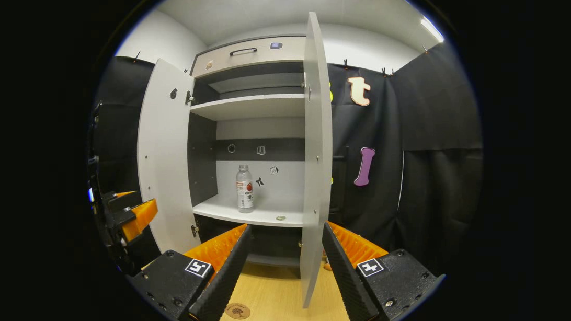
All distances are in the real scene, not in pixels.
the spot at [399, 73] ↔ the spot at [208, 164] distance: 1.567 metres
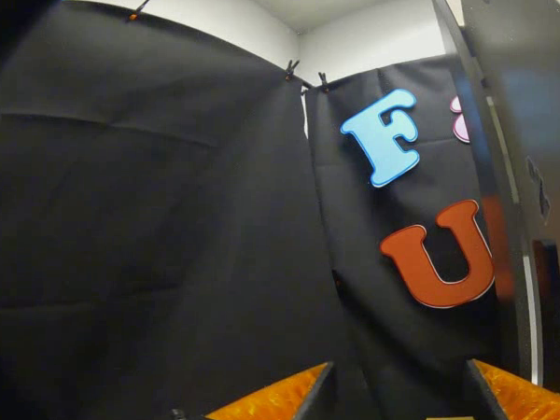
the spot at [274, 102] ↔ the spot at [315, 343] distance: 0.863 metres
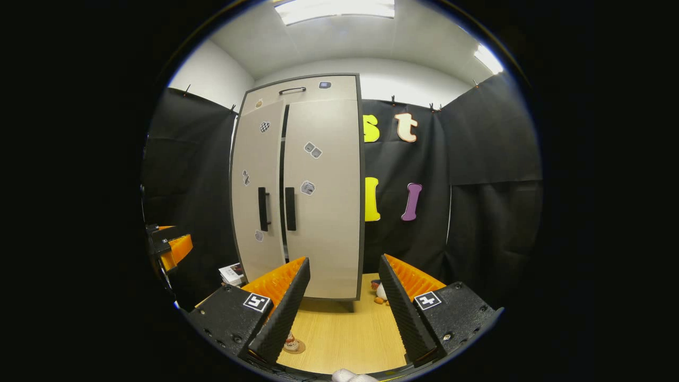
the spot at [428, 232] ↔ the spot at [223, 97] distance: 2.207 metres
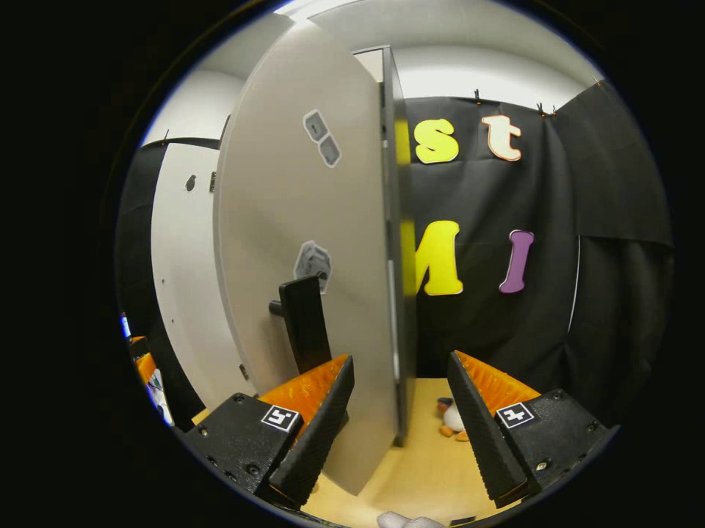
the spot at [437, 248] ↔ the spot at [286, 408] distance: 0.759 metres
